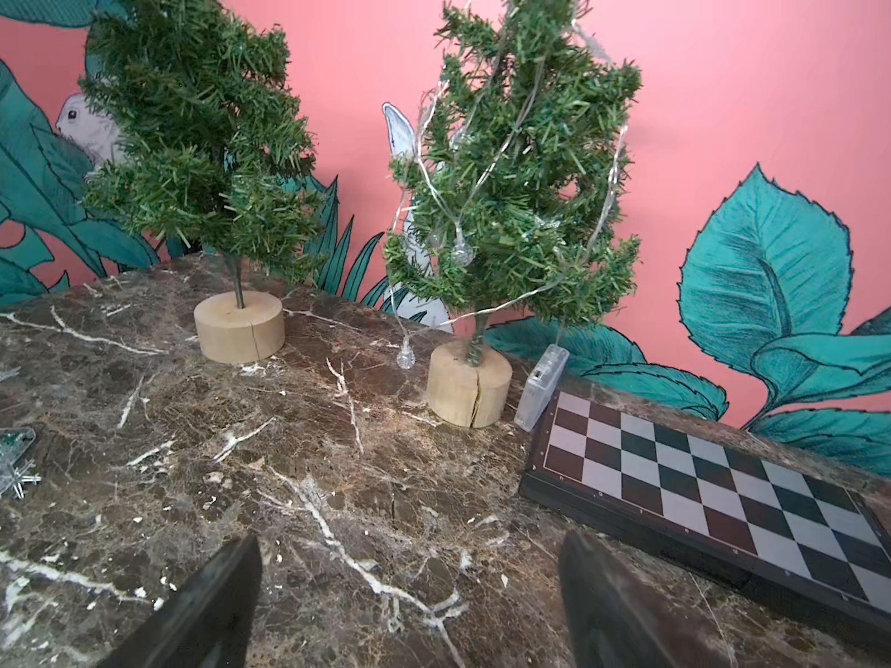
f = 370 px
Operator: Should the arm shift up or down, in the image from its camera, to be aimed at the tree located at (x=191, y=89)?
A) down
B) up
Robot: B)
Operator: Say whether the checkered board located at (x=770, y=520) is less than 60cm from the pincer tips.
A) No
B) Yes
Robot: B)
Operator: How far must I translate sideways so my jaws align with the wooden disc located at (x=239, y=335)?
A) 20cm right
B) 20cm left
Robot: B)
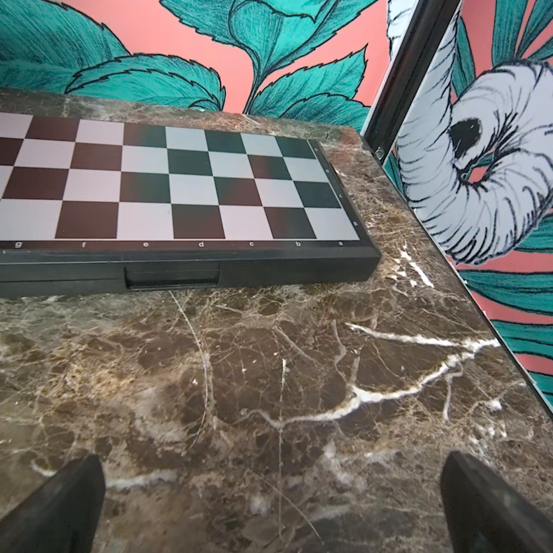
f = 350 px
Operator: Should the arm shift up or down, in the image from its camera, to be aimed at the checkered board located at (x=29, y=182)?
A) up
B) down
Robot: A)
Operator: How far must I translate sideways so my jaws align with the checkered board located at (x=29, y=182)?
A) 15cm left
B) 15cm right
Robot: A)
